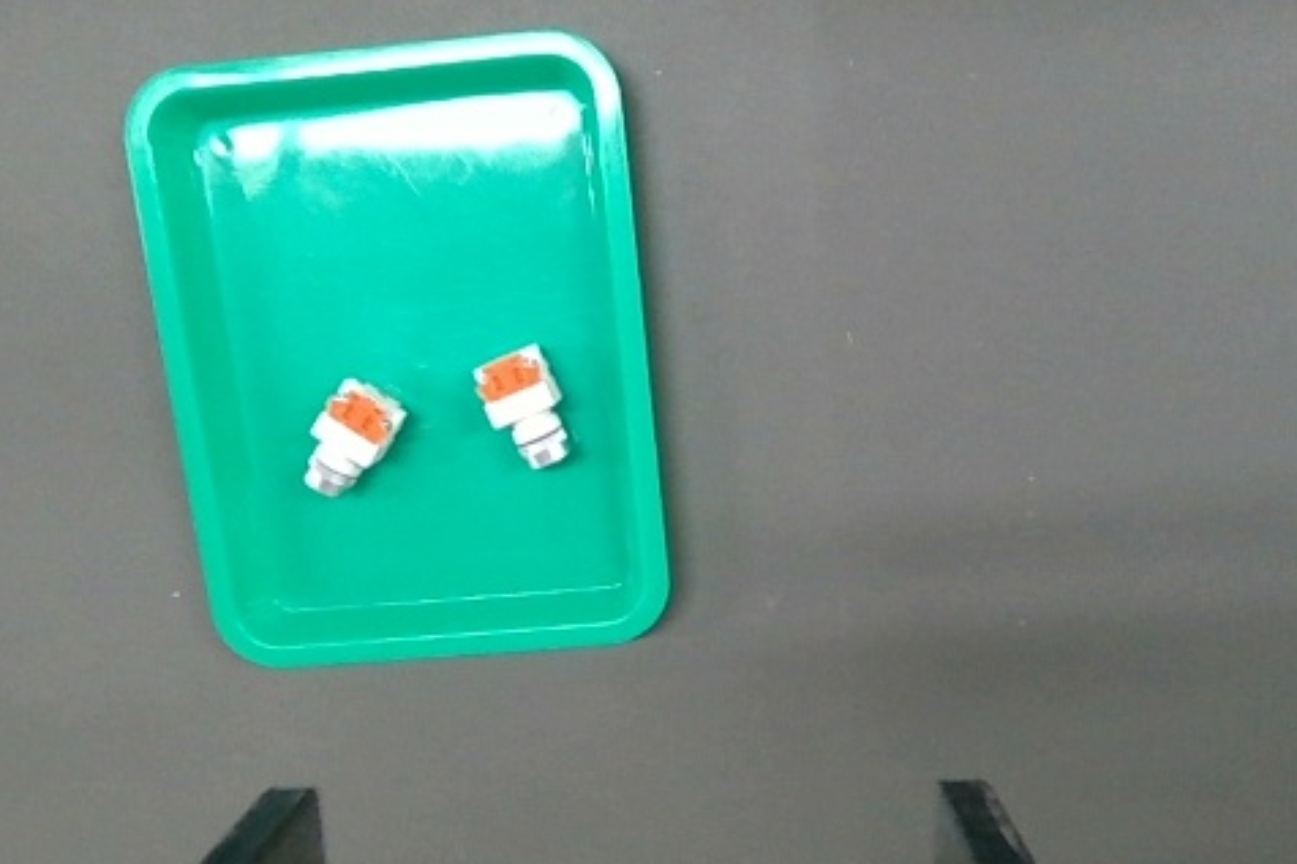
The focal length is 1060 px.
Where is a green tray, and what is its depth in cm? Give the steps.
Pixel: (399, 213)
Opposite edges: (367, 51), (430, 656)
Size in the image = √((430 − 367)² + (656 − 51)²) = 608 px
Physical size ≈ 33.2 cm
Distance = focal length × physical size ÷ size in the image = 1060 × 33.2 ÷ 608 = 57.9 cm
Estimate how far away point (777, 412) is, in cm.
60.0
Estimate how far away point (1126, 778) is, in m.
0.636
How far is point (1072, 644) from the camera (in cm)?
62.1
